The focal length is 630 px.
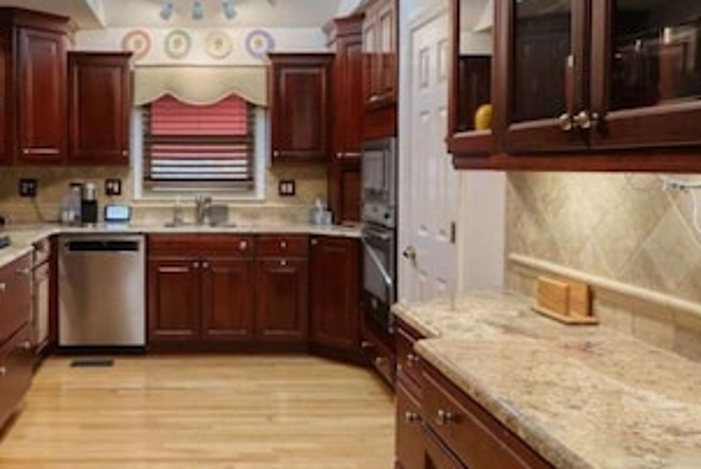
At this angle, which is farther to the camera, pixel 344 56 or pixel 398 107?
pixel 344 56

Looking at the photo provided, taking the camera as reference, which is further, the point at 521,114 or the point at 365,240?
the point at 365,240

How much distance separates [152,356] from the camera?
4.36 metres

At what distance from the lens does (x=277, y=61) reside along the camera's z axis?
4.72m

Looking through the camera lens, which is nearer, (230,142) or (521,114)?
(521,114)

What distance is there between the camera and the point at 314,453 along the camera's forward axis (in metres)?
3.09

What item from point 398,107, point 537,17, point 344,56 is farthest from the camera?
point 344,56

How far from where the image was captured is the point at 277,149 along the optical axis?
15.8 feet

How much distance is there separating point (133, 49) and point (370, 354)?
284 cm

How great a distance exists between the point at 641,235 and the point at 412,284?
5.89ft

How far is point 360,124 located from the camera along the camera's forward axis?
445 cm

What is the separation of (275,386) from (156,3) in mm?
2974

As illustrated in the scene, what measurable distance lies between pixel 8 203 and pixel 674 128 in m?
4.64

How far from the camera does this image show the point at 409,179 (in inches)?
143

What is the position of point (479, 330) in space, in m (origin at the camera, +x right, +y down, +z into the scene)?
(0.32, 0.25, 1.86)

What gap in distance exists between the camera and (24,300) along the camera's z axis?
126 inches

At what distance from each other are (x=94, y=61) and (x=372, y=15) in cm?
206

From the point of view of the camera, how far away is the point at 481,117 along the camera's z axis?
1897 mm

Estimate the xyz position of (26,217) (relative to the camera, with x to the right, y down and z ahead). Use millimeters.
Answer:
(-2555, -126, 4598)

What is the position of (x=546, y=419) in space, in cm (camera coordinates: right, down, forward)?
(32, 31, 123)

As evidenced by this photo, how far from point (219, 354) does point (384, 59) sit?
231cm

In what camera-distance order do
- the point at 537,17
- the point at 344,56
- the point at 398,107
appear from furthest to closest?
the point at 344,56, the point at 398,107, the point at 537,17

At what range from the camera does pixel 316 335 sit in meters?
4.53
